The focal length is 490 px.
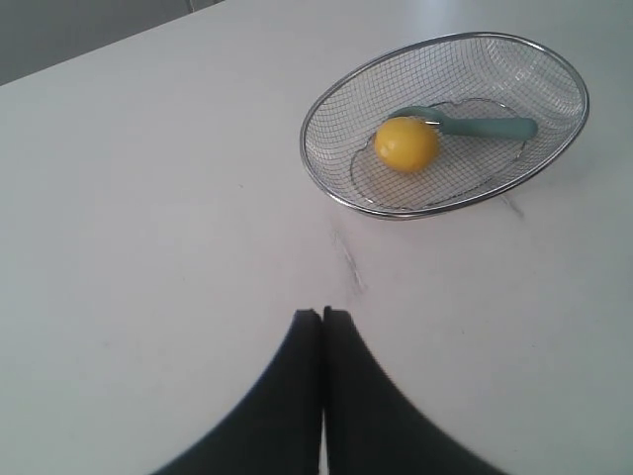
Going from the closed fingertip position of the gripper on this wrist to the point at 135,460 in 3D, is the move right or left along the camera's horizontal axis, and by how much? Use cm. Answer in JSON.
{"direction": "left", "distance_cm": 14.4}

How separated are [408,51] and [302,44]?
191mm

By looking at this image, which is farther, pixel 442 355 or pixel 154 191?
pixel 154 191

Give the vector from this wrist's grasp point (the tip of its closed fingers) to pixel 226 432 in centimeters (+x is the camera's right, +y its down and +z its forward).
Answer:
(-1.4, -0.1, -5.0)

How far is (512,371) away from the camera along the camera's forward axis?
0.40m

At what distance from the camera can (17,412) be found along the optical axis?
417 millimetres

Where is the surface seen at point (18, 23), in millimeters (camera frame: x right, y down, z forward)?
(-526, -340, 870)

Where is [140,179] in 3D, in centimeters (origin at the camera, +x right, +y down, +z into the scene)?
(-19.9, -4.1, 55.8)

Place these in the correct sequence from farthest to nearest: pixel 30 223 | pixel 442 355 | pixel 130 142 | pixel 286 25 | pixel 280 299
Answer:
pixel 286 25 → pixel 130 142 → pixel 30 223 → pixel 280 299 → pixel 442 355

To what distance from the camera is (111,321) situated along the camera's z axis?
459 mm

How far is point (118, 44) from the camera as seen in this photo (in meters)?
0.72

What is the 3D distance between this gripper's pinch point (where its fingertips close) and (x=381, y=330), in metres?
0.32

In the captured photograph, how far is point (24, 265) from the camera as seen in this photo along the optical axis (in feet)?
1.65

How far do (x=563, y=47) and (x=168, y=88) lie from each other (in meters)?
0.52

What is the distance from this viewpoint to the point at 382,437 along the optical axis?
0.07m

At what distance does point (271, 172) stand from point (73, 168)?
0.776 feet

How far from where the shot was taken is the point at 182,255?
0.49 meters

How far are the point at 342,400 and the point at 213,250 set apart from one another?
0.43m

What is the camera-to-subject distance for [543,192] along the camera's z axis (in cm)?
50.3

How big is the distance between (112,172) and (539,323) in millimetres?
474

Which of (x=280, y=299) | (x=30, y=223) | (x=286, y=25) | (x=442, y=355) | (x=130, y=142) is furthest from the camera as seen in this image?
(x=286, y=25)

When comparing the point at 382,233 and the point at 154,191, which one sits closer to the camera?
the point at 382,233

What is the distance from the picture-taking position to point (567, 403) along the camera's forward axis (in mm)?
382

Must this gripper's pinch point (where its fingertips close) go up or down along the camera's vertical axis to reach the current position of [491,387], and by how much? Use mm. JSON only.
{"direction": "down", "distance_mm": 106}

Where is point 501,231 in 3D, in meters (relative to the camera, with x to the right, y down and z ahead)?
(0.183, 0.015, 0.480)

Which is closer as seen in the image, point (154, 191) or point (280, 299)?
point (280, 299)

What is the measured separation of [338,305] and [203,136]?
278 millimetres
